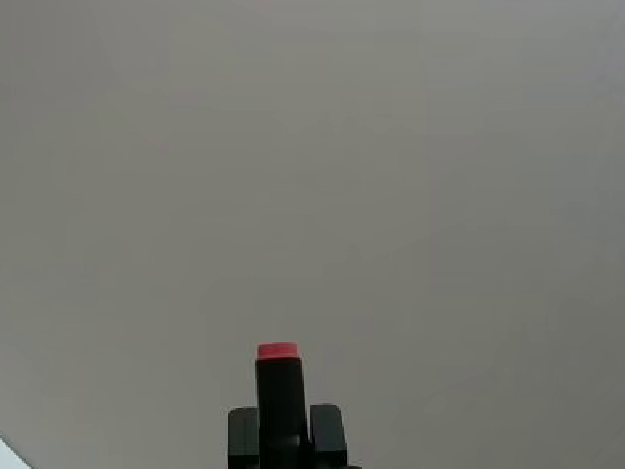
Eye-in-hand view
How far does the camera sit from point <206, 37> (inches)? Round it.
17

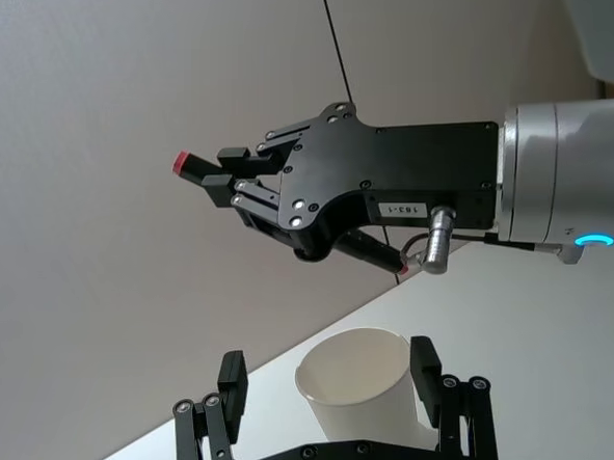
How far does the camera sit from point <264, 391> (inches)? Round it.
19

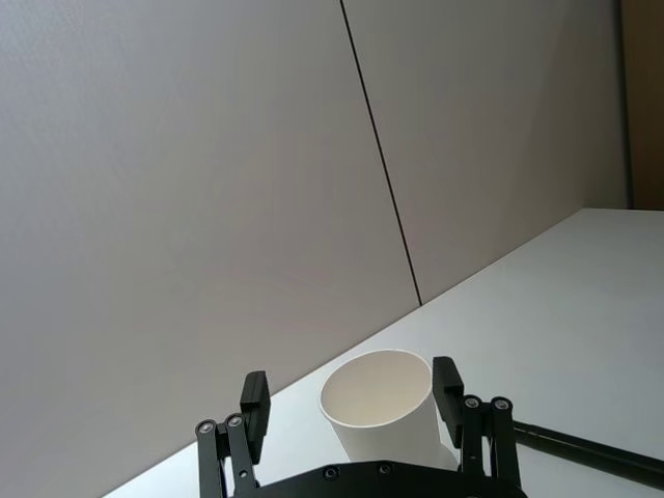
How far does the camera sit from point <86, 458> (inches)? Round it.
17

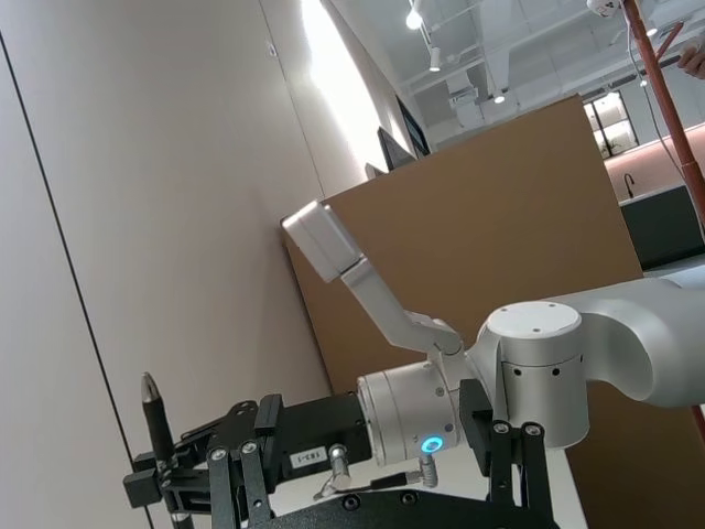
How far does the camera sit from point <490, 323> (inches)? Round it.
11

